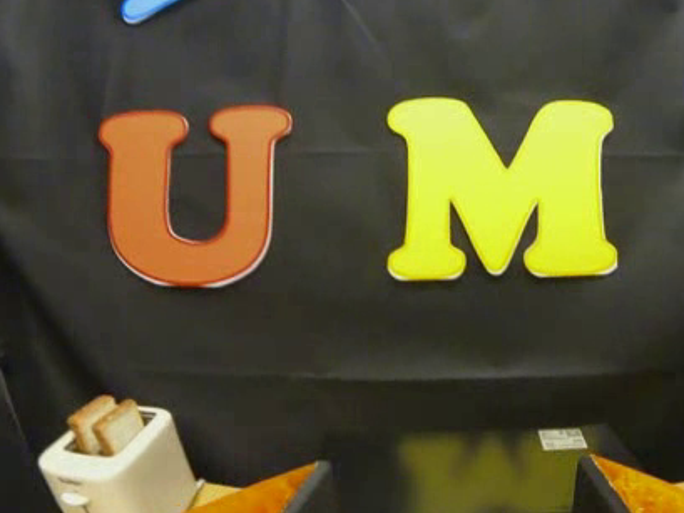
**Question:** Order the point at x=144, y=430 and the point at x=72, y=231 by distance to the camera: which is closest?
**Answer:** the point at x=144, y=430

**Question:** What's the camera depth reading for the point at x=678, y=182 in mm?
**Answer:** 667 mm

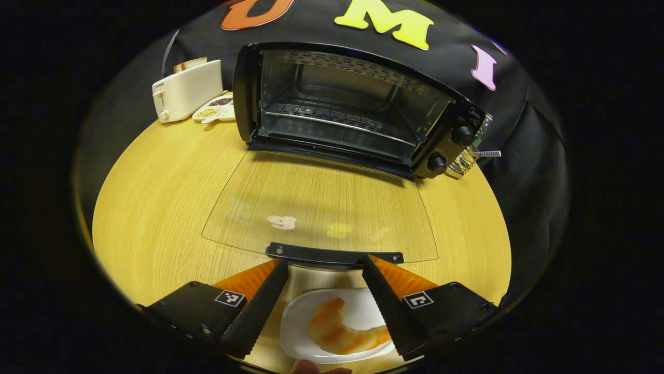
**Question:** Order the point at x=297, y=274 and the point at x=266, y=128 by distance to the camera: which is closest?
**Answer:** the point at x=297, y=274

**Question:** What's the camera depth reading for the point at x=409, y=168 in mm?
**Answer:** 248 mm

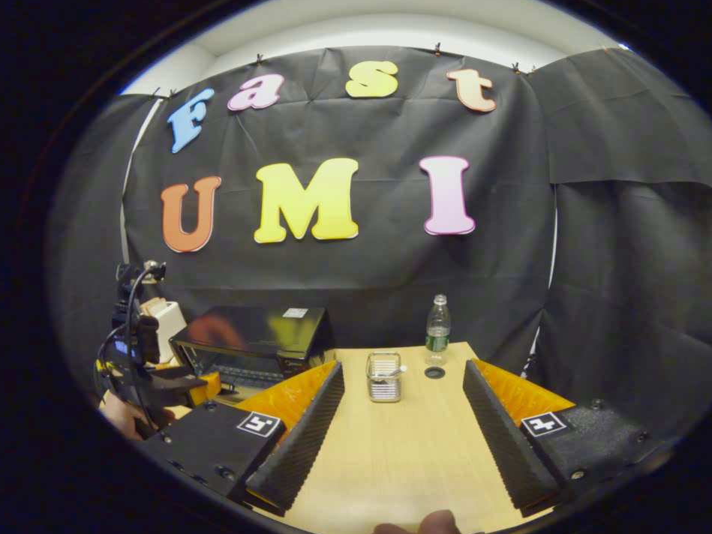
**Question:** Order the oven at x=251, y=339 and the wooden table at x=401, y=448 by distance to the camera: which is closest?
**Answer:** the wooden table

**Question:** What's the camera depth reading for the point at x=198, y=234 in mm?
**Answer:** 747 mm

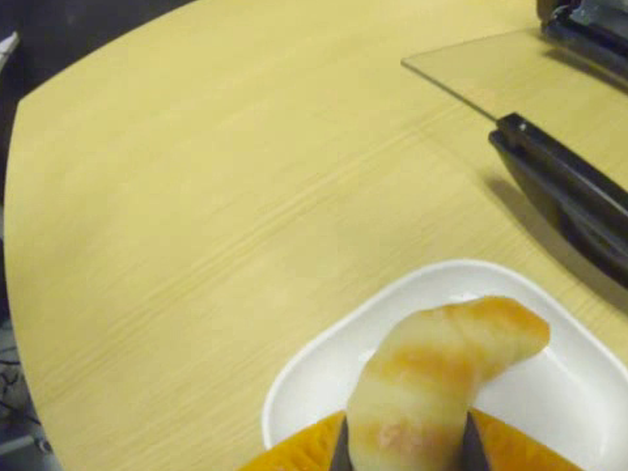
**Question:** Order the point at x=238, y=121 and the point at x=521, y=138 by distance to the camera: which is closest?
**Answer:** the point at x=521, y=138

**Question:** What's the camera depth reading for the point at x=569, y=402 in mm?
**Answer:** 142 mm

